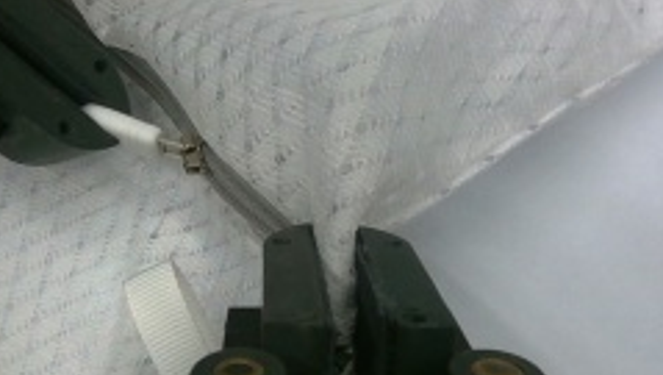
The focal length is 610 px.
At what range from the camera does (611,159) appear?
0.537 ft

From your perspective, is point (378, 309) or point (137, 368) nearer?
point (378, 309)

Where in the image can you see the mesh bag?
(414,34)

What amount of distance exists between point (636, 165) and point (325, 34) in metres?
0.092

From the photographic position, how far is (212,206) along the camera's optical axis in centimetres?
14.5

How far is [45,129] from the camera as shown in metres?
0.115

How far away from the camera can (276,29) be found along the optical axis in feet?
0.426

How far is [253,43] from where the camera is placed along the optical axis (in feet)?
0.418

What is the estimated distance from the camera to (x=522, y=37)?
0.143 metres

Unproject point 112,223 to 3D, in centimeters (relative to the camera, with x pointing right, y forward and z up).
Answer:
(-5.8, 15.6, -1.0)

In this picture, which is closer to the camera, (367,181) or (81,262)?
(367,181)

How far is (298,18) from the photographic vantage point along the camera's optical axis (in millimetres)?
135

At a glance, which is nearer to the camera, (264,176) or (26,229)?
(264,176)

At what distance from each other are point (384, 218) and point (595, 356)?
72mm

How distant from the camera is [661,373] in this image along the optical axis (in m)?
0.149

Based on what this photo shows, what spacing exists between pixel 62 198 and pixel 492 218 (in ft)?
0.371

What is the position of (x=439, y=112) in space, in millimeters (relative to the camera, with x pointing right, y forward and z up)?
(22, 129, 15)

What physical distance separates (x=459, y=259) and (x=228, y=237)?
2.29 inches
